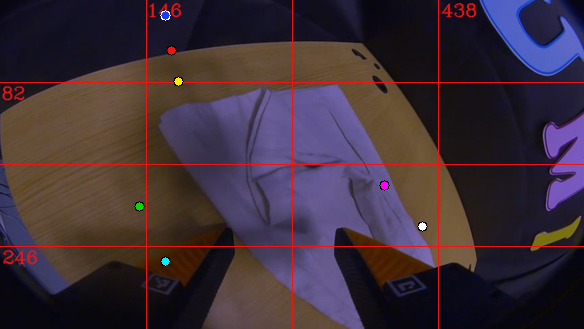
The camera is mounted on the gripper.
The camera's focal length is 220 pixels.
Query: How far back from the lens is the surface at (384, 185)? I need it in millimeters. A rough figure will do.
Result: 282 millimeters
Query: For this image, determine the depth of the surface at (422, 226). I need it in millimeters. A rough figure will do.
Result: 327 millimeters
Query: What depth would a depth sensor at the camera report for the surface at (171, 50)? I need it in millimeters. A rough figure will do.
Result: 454 millimeters
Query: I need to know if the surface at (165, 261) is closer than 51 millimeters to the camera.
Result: No
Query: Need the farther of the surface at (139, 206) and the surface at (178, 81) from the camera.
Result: The surface at (178, 81)
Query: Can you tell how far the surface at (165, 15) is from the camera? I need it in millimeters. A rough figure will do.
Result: 338 millimeters
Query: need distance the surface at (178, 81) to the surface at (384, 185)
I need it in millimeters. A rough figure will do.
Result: 283 millimeters
